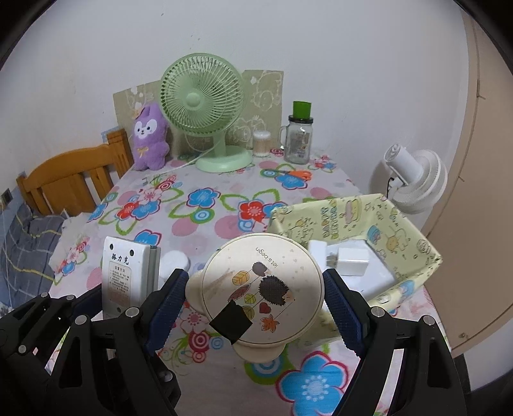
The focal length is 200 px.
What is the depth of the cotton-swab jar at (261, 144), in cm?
63.0
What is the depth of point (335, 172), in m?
0.531
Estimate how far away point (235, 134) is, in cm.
62.8
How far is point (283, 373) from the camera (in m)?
0.170
